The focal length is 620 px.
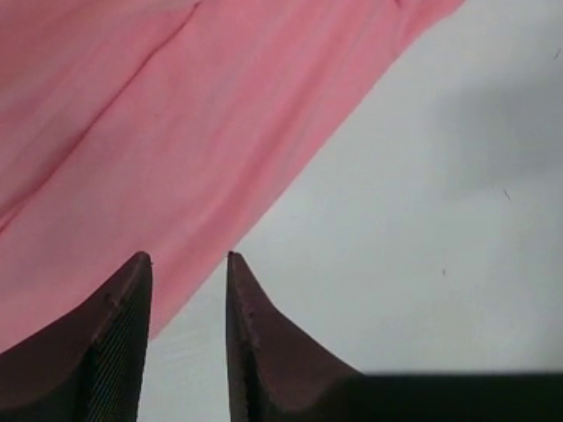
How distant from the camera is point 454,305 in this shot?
457 millimetres

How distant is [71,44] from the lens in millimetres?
207

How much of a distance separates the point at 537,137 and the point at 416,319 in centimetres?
15.1

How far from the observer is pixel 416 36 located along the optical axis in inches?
12.49

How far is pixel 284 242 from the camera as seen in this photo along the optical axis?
12.41 inches

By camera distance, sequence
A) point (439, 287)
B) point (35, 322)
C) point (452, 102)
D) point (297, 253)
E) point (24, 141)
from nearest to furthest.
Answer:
1. point (24, 141)
2. point (35, 322)
3. point (297, 253)
4. point (452, 102)
5. point (439, 287)

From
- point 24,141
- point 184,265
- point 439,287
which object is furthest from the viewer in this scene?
point 439,287

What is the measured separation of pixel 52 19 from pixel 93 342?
0.148 metres

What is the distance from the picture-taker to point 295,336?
0.097m

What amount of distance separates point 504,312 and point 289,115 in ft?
1.038

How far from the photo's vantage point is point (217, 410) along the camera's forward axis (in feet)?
1.083

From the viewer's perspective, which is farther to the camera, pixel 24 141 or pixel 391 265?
pixel 391 265

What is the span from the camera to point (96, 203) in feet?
0.773

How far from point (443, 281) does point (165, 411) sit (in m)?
0.216

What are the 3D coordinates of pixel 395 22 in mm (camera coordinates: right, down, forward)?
(55, -92, 305)

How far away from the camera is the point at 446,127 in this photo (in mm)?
370

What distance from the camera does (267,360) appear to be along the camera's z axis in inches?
3.37

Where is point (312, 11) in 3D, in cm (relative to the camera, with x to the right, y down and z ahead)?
(1.3, -8.7, 27.0)

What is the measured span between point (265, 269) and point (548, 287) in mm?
337

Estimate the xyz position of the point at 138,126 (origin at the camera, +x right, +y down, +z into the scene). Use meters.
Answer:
(-0.056, -0.033, 0.235)

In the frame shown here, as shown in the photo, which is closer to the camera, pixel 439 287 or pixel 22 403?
pixel 22 403

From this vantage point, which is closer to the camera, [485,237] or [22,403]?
[22,403]

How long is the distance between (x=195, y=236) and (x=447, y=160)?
18.2 centimetres
